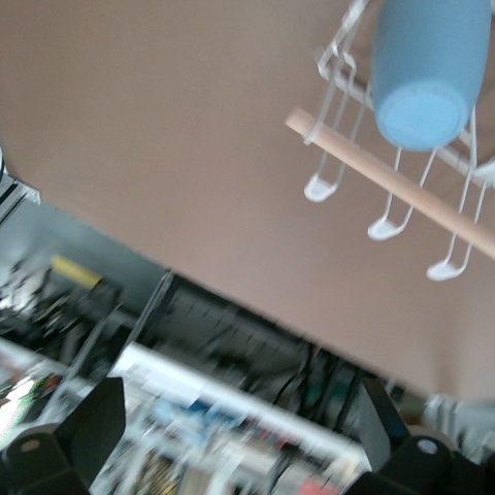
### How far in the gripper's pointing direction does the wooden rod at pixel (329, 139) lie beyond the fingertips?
10.0 cm

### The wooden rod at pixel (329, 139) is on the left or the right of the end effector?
right

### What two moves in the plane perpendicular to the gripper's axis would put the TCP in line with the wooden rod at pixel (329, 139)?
right: 5.0 cm / up: 12.5 cm

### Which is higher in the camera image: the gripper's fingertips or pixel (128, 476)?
the gripper's fingertips

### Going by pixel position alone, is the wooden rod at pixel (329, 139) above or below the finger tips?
above

